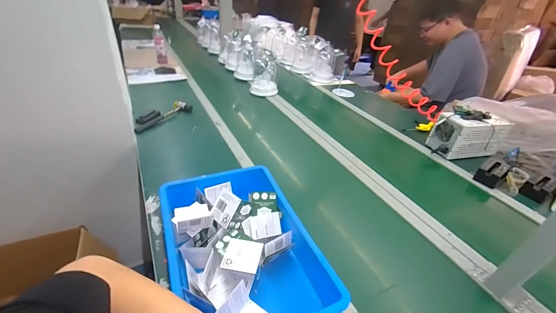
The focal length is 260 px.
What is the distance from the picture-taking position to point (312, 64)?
186.1 centimetres

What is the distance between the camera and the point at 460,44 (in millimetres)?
1438

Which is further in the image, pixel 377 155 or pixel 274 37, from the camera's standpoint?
pixel 274 37

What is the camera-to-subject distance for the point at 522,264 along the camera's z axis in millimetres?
520

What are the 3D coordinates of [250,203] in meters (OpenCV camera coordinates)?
(-0.066, 0.112, 0.615)

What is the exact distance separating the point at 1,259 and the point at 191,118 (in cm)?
78.0

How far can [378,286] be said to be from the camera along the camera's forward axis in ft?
3.58

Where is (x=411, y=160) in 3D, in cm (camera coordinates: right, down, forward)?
(59.2, 1.7, 115.2)

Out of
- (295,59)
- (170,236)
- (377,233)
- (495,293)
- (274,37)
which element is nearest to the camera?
(170,236)

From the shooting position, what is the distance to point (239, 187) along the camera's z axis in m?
0.70

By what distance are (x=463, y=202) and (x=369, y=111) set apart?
85.2cm

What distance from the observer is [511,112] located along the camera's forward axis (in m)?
1.18

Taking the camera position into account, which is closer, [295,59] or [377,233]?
[377,233]

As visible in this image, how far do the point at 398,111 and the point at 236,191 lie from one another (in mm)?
1326

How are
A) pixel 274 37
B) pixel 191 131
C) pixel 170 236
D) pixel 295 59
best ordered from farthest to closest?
pixel 274 37, pixel 295 59, pixel 191 131, pixel 170 236

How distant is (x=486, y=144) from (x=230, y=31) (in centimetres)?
158.6

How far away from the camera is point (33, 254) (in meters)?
0.90

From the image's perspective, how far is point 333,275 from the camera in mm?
473

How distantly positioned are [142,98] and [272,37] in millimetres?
1212

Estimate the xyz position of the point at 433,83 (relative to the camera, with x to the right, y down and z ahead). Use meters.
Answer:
(0.931, -0.434, 1.565)

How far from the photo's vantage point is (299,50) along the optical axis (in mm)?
1827

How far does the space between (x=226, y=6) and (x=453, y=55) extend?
4.595 ft

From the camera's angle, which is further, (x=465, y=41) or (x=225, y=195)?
(x=465, y=41)
